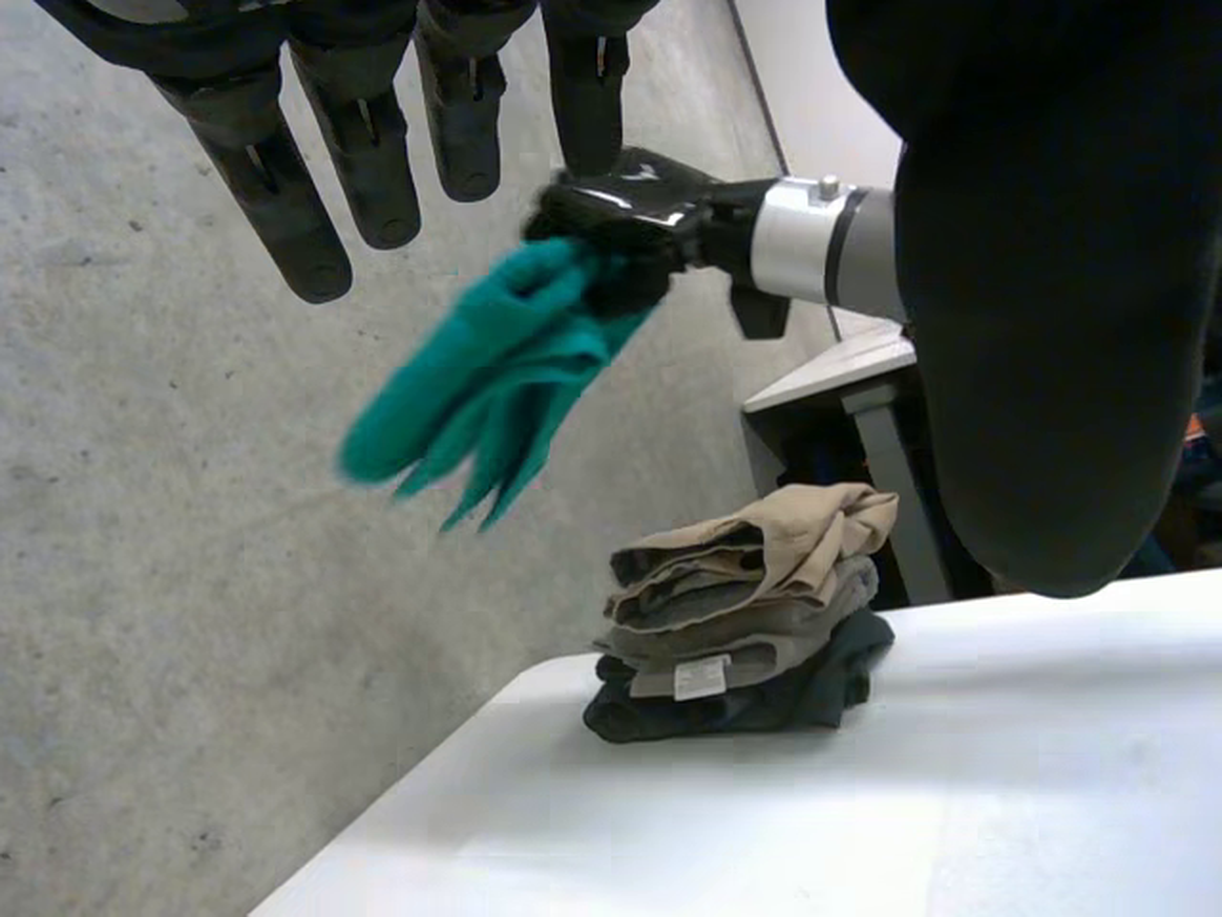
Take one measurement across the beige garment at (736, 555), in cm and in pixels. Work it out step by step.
Actual size: about 25.2 cm
Opposite edges: (617, 576), (890, 530)
Size in the image = sqrt((890 - 617)^2 + (576 - 530)^2) = 277 px
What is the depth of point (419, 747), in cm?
80.7
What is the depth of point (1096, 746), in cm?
45.3
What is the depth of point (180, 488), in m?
0.661
